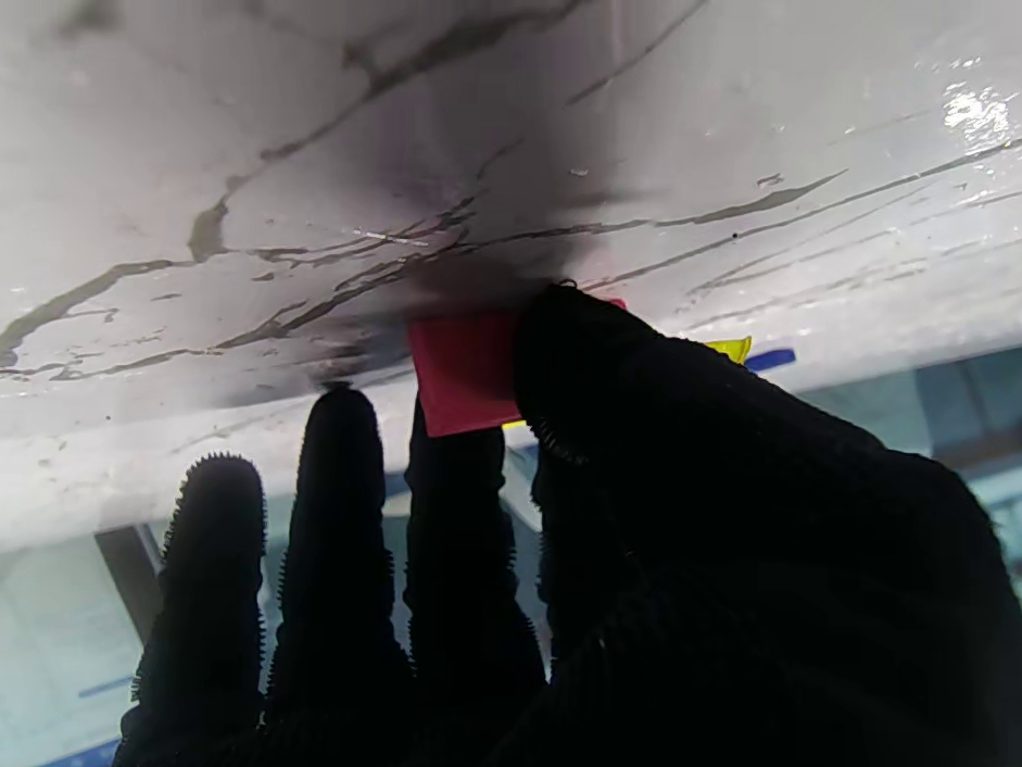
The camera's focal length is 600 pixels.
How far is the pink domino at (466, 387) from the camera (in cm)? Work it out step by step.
True span ≈ 1.8 cm
Endpoints: (460, 317), (471, 431)
Apparent span = √((471 − 460)² + (431 − 317)²) = 115 px
Distance = focal length × true span ÷ apparent span = 600 × 1.8 ÷ 115 = 9.4 cm
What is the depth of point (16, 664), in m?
0.524
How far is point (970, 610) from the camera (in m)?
0.046
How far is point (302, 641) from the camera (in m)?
0.094
